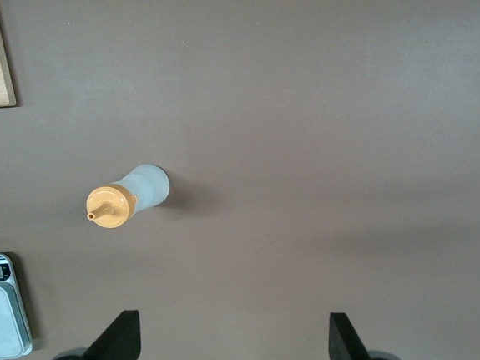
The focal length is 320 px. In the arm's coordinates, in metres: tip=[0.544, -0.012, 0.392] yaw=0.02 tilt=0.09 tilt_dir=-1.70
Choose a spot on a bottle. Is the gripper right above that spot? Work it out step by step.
Bottle: pixel (114, 202)
Where the gripper would land: (252, 190)
Gap right in the picture ≈ -0.161 m
Gap up in the picture ≈ 0.016 m (measured parallel to the ground, though from here the point appears below the landing spot)
Picture right, in the arm's axes = (cos(yaw), sin(yaw)) = (cos(0.02), sin(0.02)) = (1.000, 0.020)
Picture up, in the arm's axes = (-sin(yaw), cos(yaw)) = (-0.020, 1.000)
Move = gap right * picture right + gap up * picture up = -0.161 * (1.000, 0.020) + 0.016 * (-0.020, 1.000) = (-0.161, 0.013) m
New position = tip + move = (0.544, -0.012) + (-0.161, 0.013) = (0.383, 0.001) m
Distance to move = sqrt((-0.161)^2 + 0.013^2) = 0.162 m
Lined up (within 0.02 m)? 0.162 >= 0.02, so no
